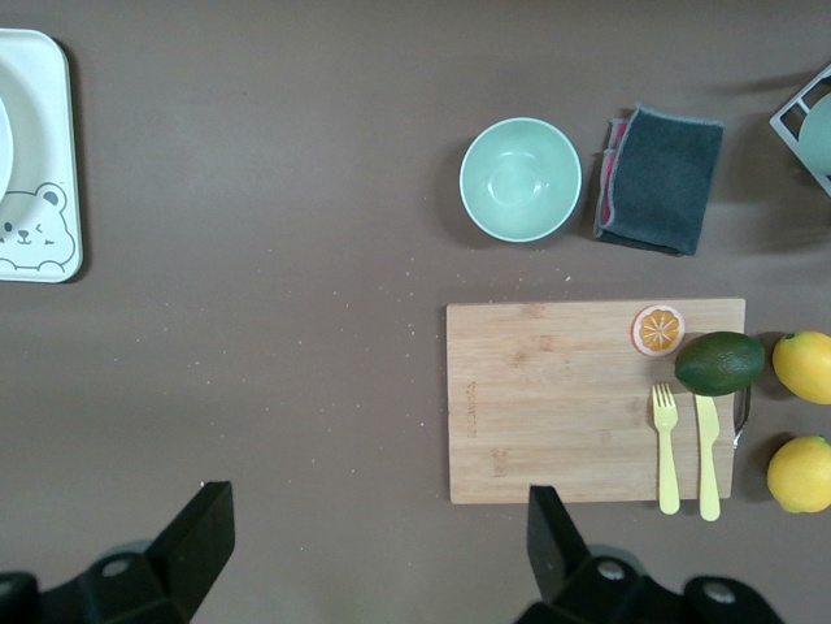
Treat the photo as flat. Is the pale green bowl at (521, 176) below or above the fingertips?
above
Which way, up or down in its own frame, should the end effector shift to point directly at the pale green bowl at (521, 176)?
up
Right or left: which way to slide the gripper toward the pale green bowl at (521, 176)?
right
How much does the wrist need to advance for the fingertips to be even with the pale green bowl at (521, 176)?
15.2 inches
